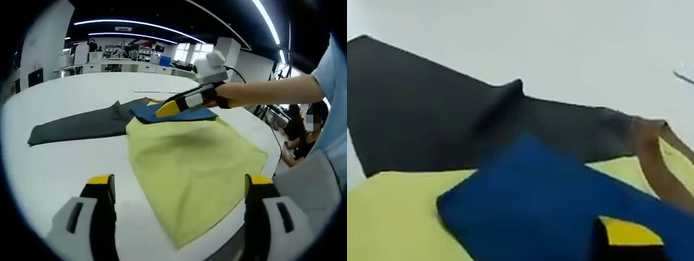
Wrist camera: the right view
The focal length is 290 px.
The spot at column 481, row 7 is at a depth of eighteen inches.
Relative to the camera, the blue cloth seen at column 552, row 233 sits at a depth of six inches.
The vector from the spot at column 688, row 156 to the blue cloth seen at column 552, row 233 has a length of five inches.
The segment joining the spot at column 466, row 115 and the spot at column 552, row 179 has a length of four inches.
